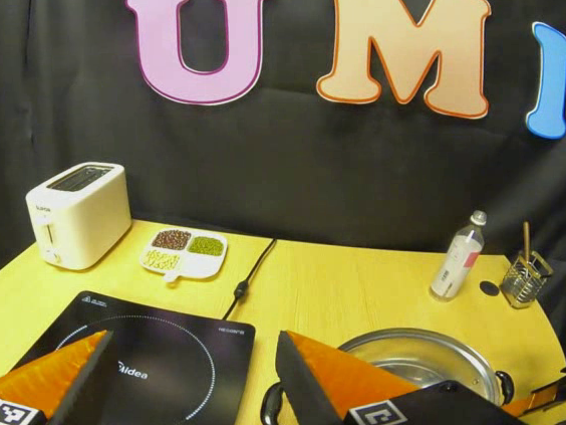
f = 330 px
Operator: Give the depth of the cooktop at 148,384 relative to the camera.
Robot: 284 millimeters.
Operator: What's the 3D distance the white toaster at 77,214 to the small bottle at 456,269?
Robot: 674 millimeters.
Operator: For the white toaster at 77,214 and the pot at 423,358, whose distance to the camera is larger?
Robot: The white toaster.
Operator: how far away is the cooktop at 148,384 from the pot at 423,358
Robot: 355 millimeters.
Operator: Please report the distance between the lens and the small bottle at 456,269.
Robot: 517 millimeters.
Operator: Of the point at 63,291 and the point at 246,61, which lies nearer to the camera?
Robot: The point at 63,291.
